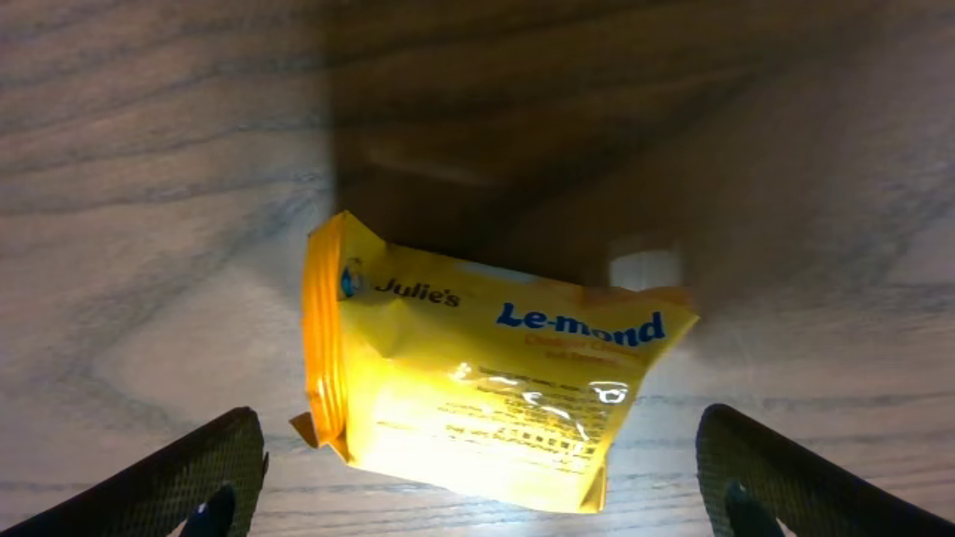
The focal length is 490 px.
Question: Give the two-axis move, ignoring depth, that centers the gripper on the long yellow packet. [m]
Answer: The move is 0.001 meters right and 0.021 meters up.

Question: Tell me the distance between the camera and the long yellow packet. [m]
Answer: I'd estimate 0.084 meters.

